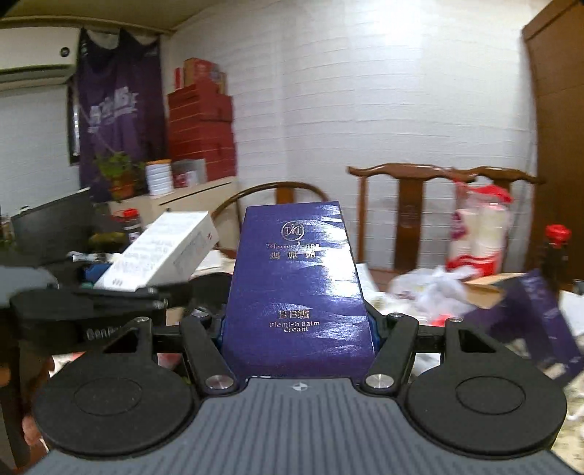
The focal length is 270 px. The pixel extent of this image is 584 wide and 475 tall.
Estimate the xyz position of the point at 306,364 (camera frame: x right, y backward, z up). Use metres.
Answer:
(0.002, -0.085, -0.043)

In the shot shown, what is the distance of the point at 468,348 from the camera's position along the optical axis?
0.072 meters

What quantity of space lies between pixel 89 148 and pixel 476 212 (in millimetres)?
1827

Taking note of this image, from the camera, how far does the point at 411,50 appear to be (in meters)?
1.026

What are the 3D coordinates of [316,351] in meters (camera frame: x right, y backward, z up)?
(0.005, -0.089, -0.040)

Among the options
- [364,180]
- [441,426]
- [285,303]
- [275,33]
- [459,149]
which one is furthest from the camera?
[275,33]

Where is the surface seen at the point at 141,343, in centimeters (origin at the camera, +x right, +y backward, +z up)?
(-4.7, -6.7, -3.2)

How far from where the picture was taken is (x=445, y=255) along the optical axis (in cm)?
132.9

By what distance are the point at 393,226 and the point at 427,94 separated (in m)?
0.704

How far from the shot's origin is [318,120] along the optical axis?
1364mm

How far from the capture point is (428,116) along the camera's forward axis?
112.8 cm

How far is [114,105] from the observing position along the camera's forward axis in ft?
4.103

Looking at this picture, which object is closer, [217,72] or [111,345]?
[111,345]

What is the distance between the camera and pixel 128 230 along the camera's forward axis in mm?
767

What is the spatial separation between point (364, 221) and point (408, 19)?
3.485 ft

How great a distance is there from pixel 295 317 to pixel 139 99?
1.892m

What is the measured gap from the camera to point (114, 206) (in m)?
1.171

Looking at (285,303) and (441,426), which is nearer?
(441,426)

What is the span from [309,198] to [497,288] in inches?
47.54

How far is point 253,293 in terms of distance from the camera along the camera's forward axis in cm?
10.9

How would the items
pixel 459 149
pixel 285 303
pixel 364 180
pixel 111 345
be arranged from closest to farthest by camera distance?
pixel 111 345 < pixel 285 303 < pixel 364 180 < pixel 459 149

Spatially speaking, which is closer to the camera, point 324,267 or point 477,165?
point 324,267

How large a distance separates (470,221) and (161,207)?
3.766 feet
